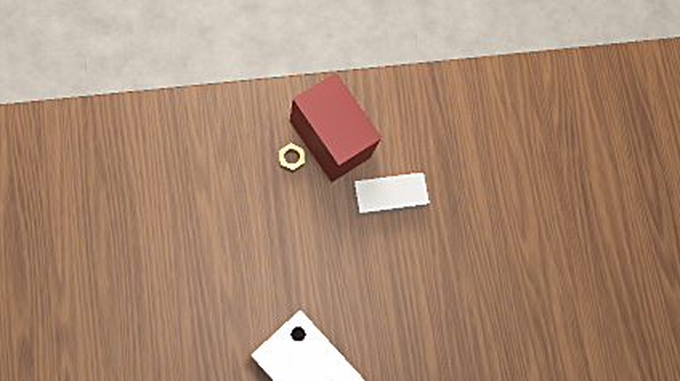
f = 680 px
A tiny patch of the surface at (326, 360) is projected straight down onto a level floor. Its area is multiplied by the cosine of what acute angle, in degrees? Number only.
0
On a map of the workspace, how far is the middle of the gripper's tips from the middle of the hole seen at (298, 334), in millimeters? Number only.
58
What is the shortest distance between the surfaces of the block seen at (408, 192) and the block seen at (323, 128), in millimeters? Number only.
12
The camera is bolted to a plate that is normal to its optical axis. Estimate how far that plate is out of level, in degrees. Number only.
16
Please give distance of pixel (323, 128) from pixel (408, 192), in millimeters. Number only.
88
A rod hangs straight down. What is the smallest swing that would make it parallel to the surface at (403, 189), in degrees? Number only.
90
